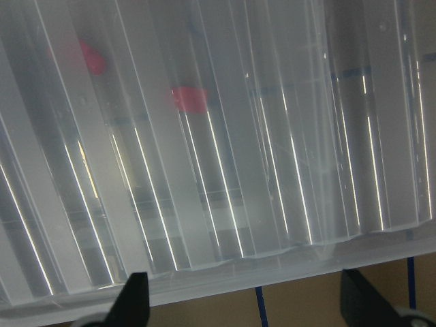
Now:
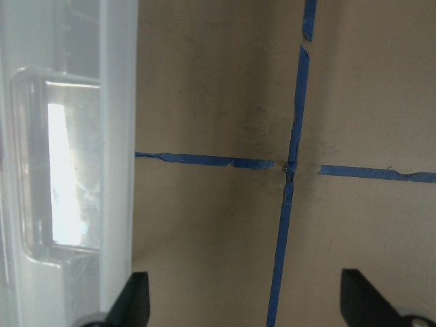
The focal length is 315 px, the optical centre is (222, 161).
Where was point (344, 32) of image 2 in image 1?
out of view
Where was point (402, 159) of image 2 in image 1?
out of view
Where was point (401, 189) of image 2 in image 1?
out of view
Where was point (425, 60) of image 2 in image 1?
out of view
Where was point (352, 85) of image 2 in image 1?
out of view
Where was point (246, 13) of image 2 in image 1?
out of view
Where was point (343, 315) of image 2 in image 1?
on the gripper
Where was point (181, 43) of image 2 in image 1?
out of view
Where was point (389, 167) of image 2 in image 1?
out of view
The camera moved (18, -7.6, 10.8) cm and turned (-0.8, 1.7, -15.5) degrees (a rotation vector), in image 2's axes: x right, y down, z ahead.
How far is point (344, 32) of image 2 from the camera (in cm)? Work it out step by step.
Same point in image 1: out of view, so can't triangulate
Depth by eye ≈ 28.4 cm
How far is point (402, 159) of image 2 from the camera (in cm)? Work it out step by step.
Same point in image 1: out of view, so can't triangulate
Depth by eye ≈ 30.9 cm
